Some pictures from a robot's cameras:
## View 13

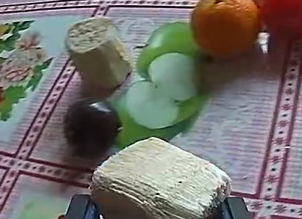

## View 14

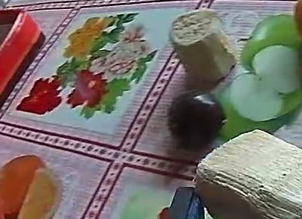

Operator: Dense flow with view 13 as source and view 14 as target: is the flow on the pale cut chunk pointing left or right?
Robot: right
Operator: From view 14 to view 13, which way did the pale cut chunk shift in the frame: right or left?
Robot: left
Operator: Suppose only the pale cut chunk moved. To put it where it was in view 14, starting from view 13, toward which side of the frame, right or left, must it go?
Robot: right
